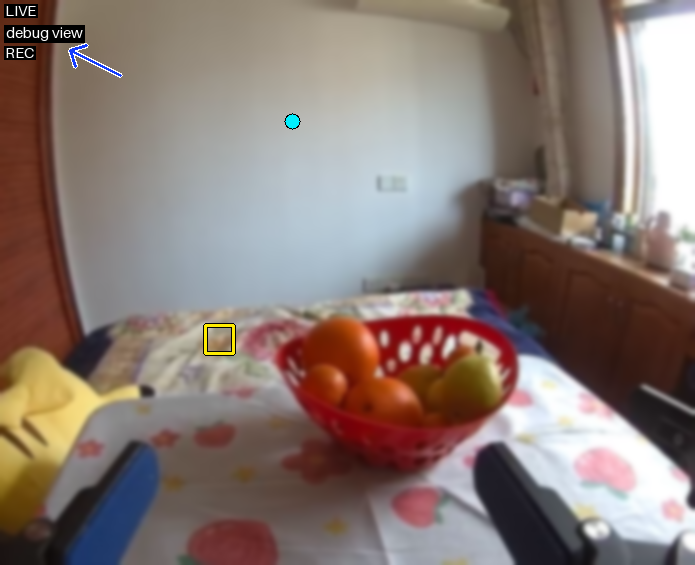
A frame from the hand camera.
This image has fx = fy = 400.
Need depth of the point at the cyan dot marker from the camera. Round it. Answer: 2.0 metres
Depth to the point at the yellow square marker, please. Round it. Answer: 1.2 metres
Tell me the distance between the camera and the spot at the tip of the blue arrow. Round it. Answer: 1.5 metres
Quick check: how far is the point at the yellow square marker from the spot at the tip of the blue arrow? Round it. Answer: 2.0 metres
